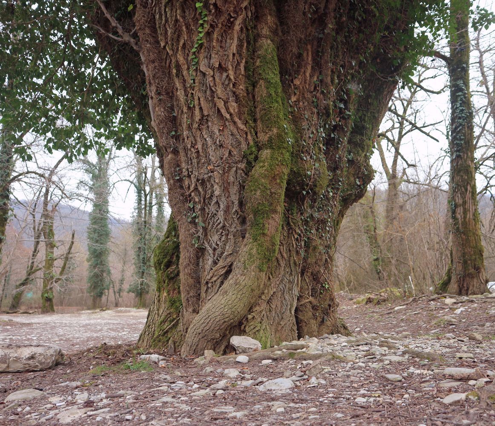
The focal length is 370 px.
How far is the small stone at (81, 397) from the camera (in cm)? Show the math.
Edges: (73, 400), (89, 397)
Actual size ≈ 10.9 cm
Size in the image = √((89 - 73)² + (400 - 397)²) = 16 px
Distance = focal length · actual size / size in the image = 370 · 10.9 / 16 = 252.1 cm
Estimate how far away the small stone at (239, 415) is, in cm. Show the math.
Edges: (228, 416), (247, 414)
Actual size ≈ 10.7 cm
Size in the image = √((247 - 228)² + (416 - 414)²) = 19 px
Distance = focal length · actual size / size in the image = 370 · 10.7 / 19 = 208.4 cm
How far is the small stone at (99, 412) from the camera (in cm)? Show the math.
Edges: (86, 414), (110, 409)
Actual size ≈ 14.7 cm
Size in the image = √((110 - 86)² + (414 - 409)²) = 25 px
Distance = focal length · actual size / size in the image = 370 · 14.7 / 25 = 217.6 cm
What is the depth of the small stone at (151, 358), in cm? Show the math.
Edges: (140, 355), (165, 360)
Actual size ≈ 25.2 cm
Size in the image = √((165 - 140)² + (360 - 355)²) = 25 px
Distance = focal length · actual size / size in the image = 370 · 25.2 / 25 = 373.0 cm
